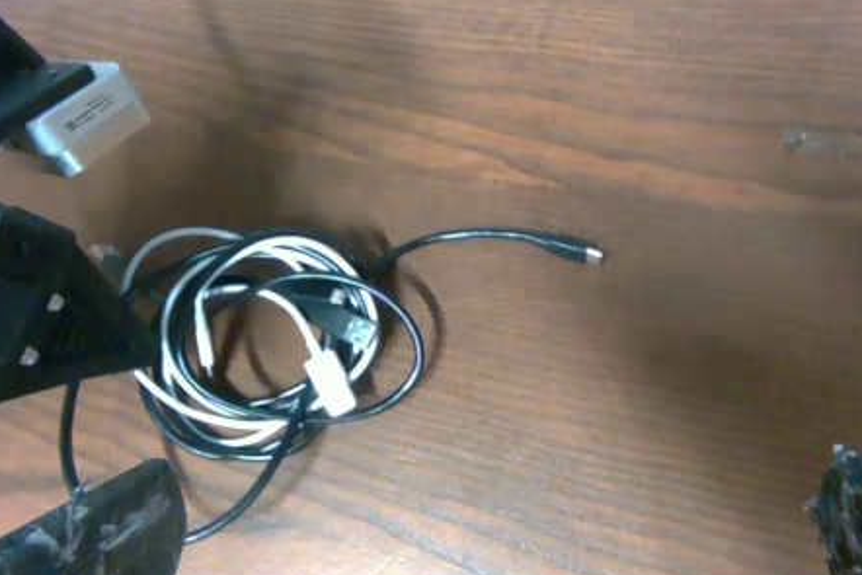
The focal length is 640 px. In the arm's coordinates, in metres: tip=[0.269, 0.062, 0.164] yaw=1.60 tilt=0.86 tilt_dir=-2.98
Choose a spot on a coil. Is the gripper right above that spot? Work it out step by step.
Coil: at (270, 336)
Where the gripper would land: (557, 555)
Error right in the image ≈ -0.133 m
Error up in the image ≈ 0.099 m
Image right, in the arm's axes = (cos(yaw), sin(yaw)) = (cos(1.60), sin(1.60)) = (-0.029, 1.000)
Image up, in the arm's axes = (-sin(yaw), cos(yaw)) = (-1.000, -0.029)
Move = error right · image right + error up · image up = -0.133 · (-0.029, 1.000) + 0.099 · (-1.000, -0.029) = (-0.095, -0.136) m
Target = tip + move = (0.269, 0.062) + (-0.095, -0.136) = (0.174, -0.074) m
Length of the move = √((-0.095)² + (-0.136)²) = 0.166 m
Lined up (within 0.02 m)? 0.166 ≥ 0.02, so no
